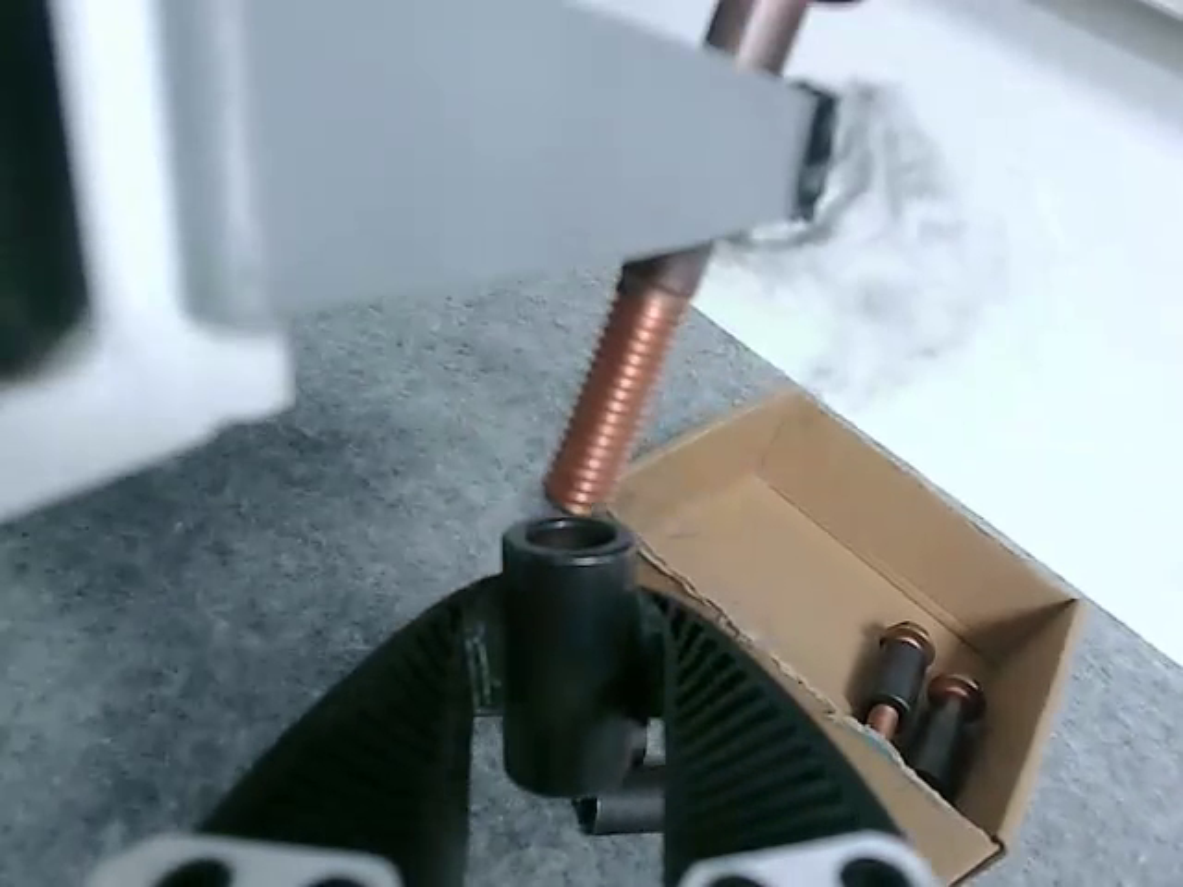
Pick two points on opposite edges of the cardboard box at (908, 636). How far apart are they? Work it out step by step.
True size ~ 15.3 cm
Opposite edges: (703, 431), (1038, 766)
Apparent size = sqrt((1038 - 703)**2 + (766 - 431)**2) = 474 px
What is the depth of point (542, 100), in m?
0.064
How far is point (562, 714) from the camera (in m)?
0.111
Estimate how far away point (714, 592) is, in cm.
32.4
